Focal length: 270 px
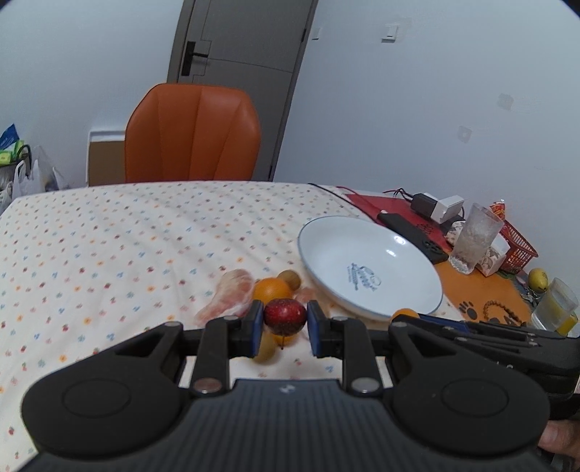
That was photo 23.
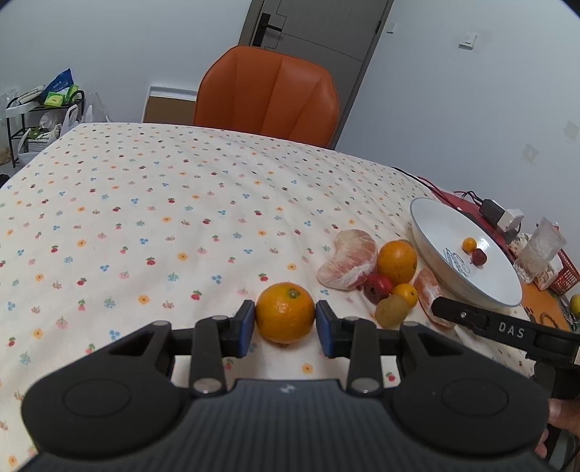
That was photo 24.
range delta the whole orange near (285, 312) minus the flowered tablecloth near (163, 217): -0.083 metres
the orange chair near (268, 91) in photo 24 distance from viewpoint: 0.848 metres
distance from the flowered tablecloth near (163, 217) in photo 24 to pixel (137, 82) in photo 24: 1.726 metres
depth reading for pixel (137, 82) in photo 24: 1.329 metres
